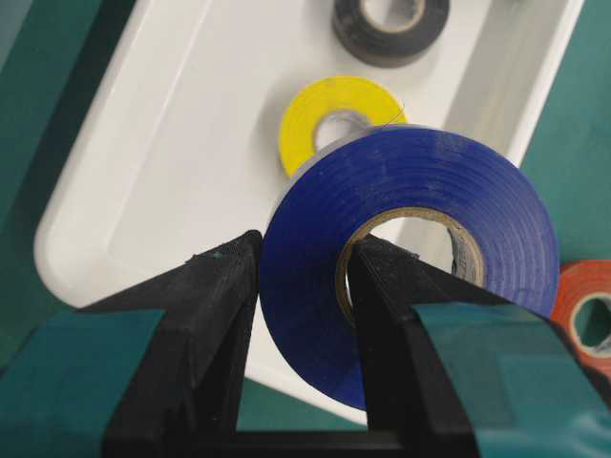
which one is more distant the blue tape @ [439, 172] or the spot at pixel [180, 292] the blue tape @ [439, 172]
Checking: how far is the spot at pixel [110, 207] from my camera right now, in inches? 13.9 inches
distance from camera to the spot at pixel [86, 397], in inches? 2.9 inches
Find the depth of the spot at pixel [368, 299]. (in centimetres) 12.5 centimetres
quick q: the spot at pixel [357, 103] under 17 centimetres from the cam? no
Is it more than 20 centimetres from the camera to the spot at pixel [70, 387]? no
